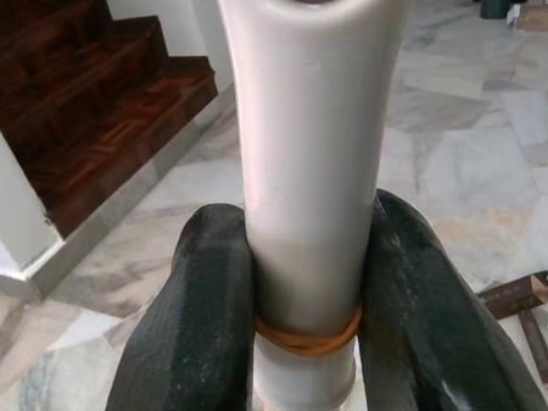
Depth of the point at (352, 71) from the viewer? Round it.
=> Depth: 6 cm.
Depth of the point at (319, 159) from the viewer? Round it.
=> Depth: 7 cm.
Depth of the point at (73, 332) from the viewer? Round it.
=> Depth: 120 cm.
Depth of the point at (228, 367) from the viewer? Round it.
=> Depth: 6 cm.
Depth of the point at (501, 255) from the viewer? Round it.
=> Depth: 113 cm.
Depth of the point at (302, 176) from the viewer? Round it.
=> Depth: 7 cm.
